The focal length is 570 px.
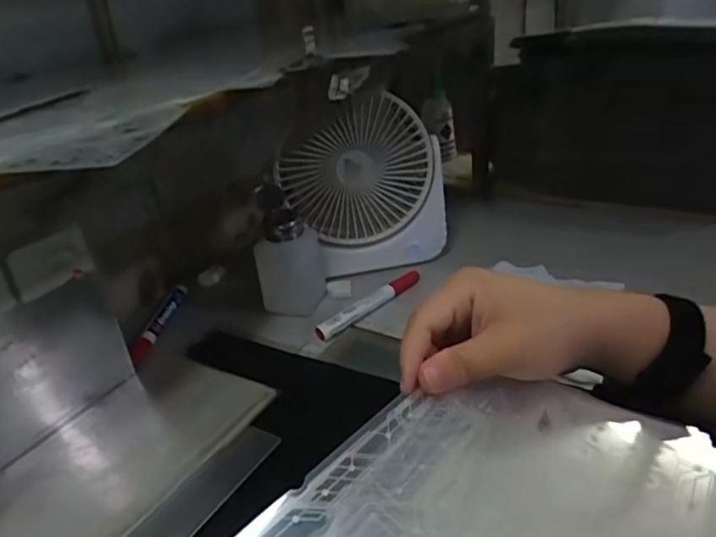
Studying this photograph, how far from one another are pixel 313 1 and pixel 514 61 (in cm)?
28.6

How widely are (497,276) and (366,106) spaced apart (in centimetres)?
28.0

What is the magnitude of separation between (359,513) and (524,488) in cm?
8.6

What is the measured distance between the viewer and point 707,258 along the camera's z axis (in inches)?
30.09

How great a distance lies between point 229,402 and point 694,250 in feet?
2.04

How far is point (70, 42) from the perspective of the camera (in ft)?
1.85

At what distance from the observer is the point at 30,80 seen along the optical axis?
1.807 feet

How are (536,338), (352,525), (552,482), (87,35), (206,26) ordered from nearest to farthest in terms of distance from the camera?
(352,525) → (552,482) → (536,338) → (87,35) → (206,26)

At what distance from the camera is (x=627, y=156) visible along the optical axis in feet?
2.60

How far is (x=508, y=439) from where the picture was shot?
0.32 m

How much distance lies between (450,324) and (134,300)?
46.7cm

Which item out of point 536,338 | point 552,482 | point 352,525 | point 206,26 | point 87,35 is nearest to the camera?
point 352,525

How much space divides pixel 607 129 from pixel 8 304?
737 mm

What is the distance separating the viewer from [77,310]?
0.46m

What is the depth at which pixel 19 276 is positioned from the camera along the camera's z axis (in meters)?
0.42

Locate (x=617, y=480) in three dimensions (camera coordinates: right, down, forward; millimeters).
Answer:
(133, 109, 293)

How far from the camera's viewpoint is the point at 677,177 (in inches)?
31.73

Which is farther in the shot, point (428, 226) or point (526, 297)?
point (428, 226)

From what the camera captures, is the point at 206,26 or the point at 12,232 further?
the point at 206,26

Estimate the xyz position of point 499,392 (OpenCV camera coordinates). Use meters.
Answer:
(0.084, 0.073, 0.338)

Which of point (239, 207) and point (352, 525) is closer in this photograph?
point (352, 525)

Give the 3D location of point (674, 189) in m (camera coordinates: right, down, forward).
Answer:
(0.454, -0.114, 0.822)

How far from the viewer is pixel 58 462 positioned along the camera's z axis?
436 millimetres
